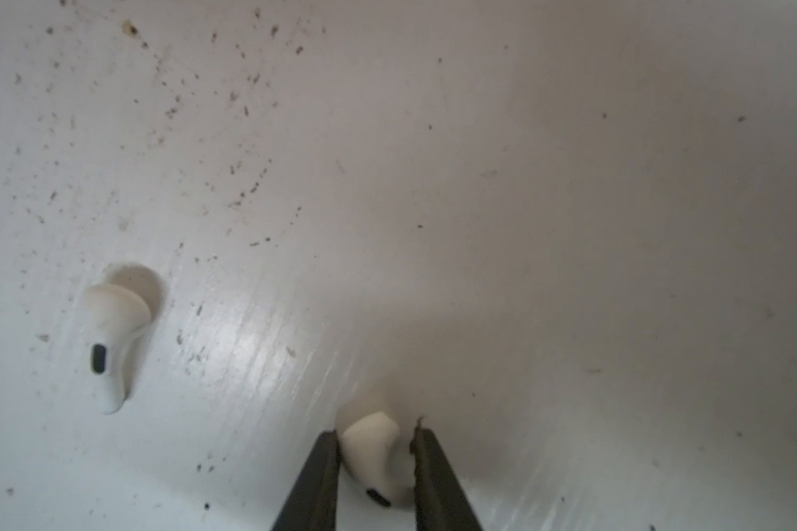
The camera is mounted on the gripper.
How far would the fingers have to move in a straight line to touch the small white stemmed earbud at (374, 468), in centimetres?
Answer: 0.5 centimetres.
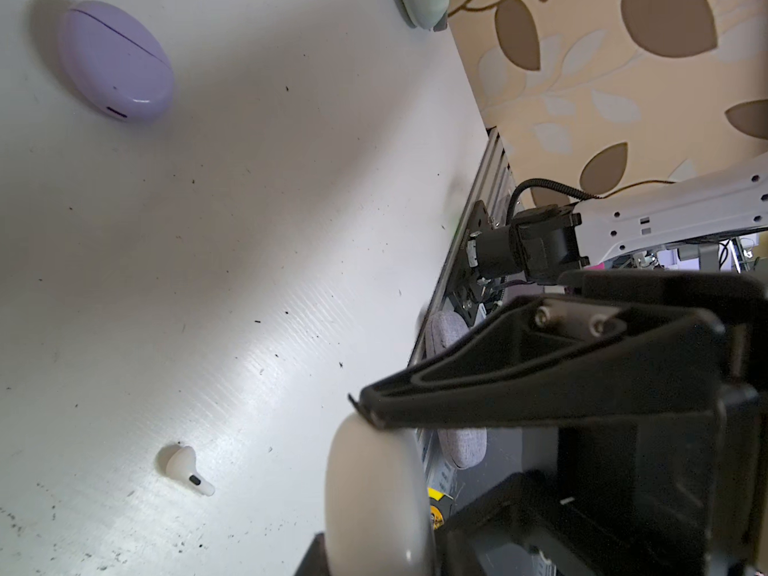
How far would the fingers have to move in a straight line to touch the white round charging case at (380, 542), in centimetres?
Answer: 2.6 centimetres.
